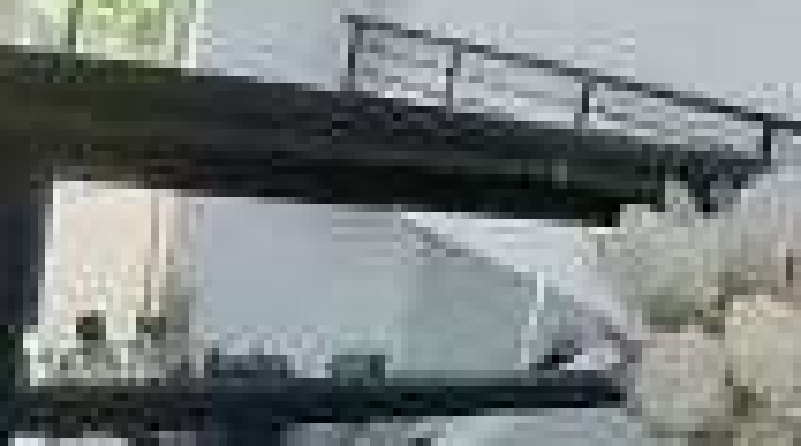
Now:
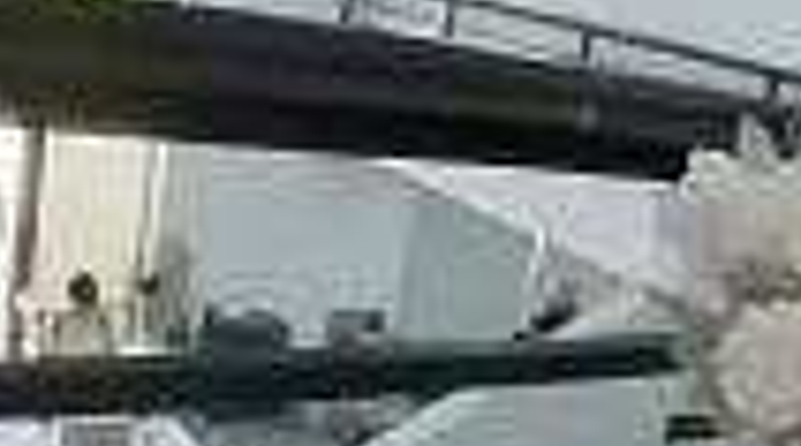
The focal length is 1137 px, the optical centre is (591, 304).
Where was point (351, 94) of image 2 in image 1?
[340, 150]
